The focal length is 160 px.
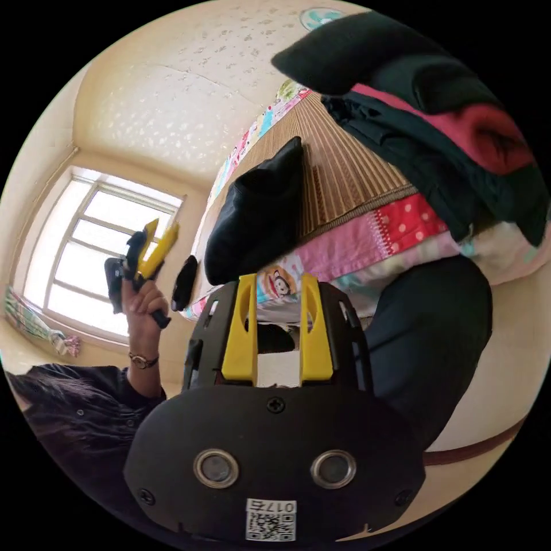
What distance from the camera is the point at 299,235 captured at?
251 millimetres

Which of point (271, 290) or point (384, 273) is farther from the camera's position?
point (271, 290)

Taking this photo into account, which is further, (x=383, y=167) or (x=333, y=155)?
(x=333, y=155)

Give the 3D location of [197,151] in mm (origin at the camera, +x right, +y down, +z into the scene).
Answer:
(-899, -1477, 1341)

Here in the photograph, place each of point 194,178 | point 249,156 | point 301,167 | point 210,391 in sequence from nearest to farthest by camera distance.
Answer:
point 210,391, point 301,167, point 249,156, point 194,178

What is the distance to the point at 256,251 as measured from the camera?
287 mm

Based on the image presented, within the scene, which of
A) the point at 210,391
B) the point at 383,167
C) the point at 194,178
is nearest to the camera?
the point at 210,391

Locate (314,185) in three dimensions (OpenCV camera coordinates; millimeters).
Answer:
(67, -171, 253)

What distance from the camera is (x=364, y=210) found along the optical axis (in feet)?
0.559

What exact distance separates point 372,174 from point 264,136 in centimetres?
83.0

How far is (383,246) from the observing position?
161 mm

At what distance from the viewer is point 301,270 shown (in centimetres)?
25.2

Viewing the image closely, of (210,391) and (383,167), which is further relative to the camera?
(383,167)

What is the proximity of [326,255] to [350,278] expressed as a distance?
0.047 m

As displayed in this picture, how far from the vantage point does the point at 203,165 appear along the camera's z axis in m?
1.529

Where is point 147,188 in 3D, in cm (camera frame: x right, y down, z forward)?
(-161.8, -116.4, 141.2)

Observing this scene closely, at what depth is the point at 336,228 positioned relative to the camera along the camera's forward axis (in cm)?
20.0

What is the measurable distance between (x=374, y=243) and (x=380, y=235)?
0.043ft

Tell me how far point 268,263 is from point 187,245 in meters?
1.756

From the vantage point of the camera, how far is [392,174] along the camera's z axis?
0.144 metres

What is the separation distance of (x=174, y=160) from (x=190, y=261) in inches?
63.17

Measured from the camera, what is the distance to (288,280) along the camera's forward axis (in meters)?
0.274

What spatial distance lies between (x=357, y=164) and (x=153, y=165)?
2424 mm
